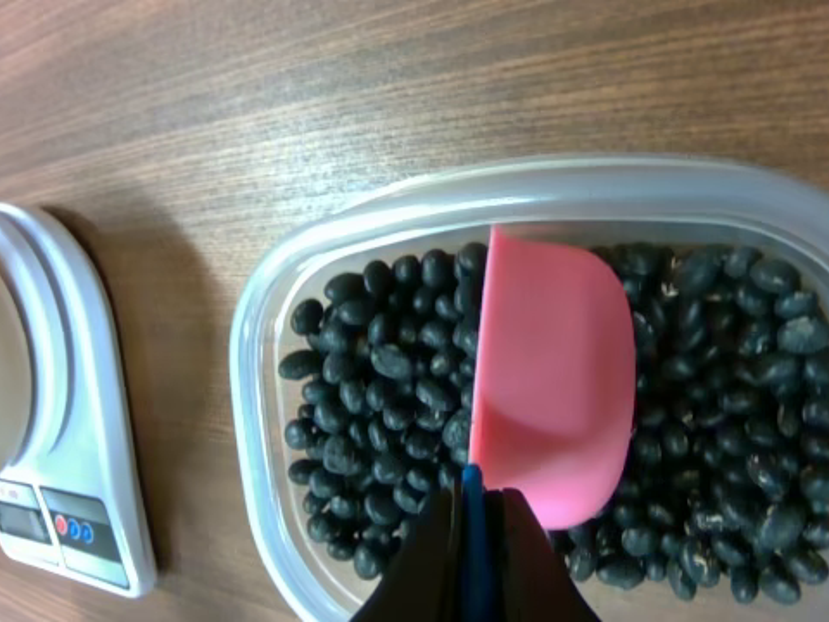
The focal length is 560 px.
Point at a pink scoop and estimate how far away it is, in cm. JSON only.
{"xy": [556, 342], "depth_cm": 12.6}
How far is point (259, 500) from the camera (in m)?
0.16
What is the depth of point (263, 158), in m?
0.24
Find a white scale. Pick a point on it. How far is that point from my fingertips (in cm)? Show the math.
Where the fingertips would meet: at (478, 515), depth ≈ 9.5 cm
White scale: at (61, 498), depth ≈ 31.0 cm
Forward = object depth − fingertip depth = 31.0 − 9.5 = 21.5 cm
Right of the fingertips ≈ -23.4 cm
Down from the fingertips ≈ 7.1 cm
Total distance = √(forward² + right² + down²) = √(21.5² + (-23.4)² + 7.1²) = 32.6 cm
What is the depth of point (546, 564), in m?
0.07
